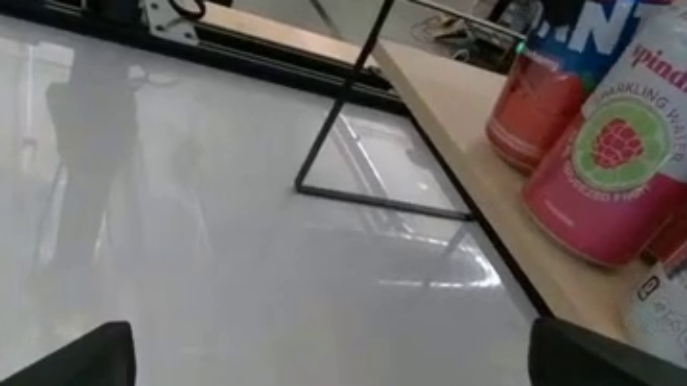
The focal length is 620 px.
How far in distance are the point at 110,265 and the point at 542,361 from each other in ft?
1.071

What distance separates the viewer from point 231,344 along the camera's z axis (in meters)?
0.371

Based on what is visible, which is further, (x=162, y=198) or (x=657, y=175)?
(x=162, y=198)

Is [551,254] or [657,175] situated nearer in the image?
[657,175]

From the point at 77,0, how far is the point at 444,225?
43.4 centimetres

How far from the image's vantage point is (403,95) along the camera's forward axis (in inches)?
16.97

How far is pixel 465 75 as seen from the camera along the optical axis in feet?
1.616

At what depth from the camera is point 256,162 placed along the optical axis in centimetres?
55.1

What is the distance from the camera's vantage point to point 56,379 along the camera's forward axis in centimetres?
7.6

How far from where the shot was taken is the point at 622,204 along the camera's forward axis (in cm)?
30.0

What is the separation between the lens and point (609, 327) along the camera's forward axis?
28.4 centimetres

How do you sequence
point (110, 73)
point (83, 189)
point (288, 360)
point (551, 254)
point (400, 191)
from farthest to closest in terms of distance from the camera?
point (400, 191) > point (110, 73) > point (83, 189) > point (288, 360) > point (551, 254)

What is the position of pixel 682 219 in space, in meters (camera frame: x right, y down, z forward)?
(0.157, 0.014, 0.308)

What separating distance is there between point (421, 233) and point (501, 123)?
0.683 feet

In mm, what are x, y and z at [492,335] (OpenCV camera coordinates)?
(116, 113, 500)

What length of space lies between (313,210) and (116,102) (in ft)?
0.635

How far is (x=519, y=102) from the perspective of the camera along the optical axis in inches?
14.82

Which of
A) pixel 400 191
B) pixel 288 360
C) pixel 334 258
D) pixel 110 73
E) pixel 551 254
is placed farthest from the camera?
pixel 400 191

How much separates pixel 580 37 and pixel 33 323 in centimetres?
32.6

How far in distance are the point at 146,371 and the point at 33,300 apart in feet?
0.250

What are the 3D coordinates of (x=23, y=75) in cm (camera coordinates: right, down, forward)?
(-26.4, -9.7, 50.0)

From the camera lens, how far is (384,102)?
0.768 metres

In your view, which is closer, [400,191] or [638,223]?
[638,223]
